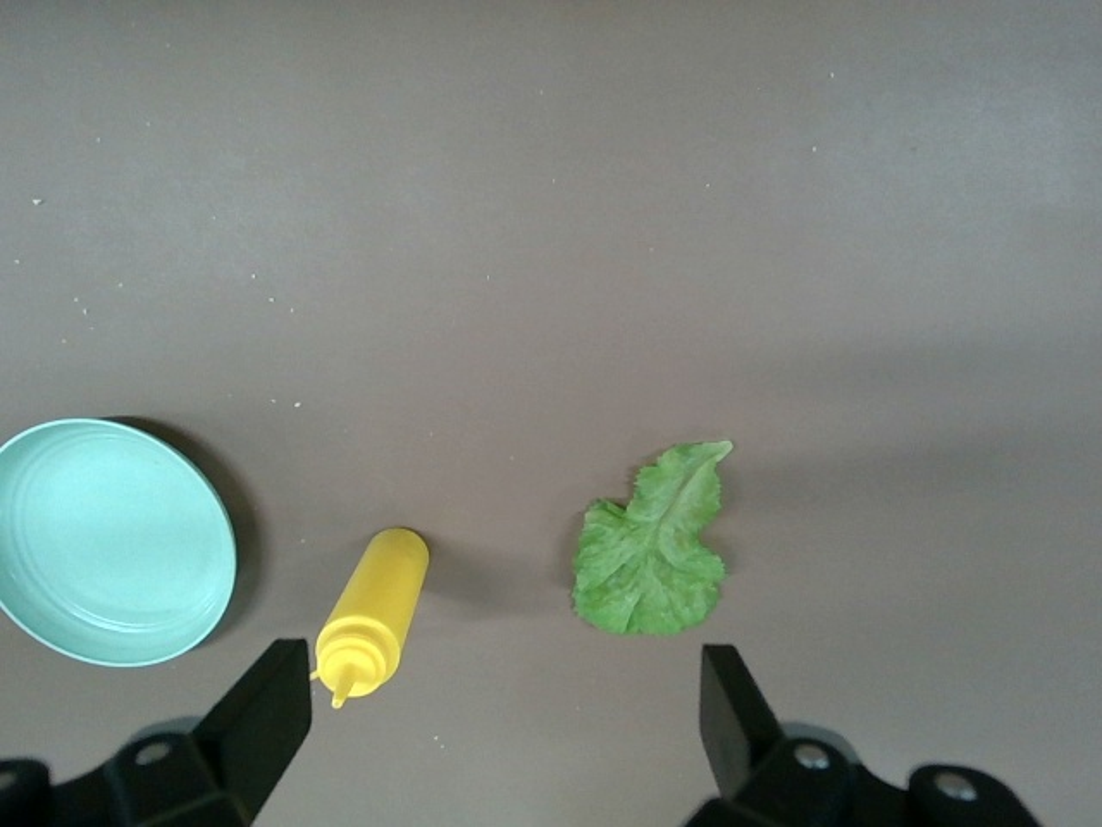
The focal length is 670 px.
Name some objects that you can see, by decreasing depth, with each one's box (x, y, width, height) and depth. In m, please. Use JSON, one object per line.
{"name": "turquoise plate", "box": [0, 419, 236, 248], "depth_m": 0.515}
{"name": "green lettuce leaf", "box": [573, 441, 161, 193], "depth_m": 0.496}
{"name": "yellow squeeze bottle", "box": [315, 529, 114, 179], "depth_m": 0.358}

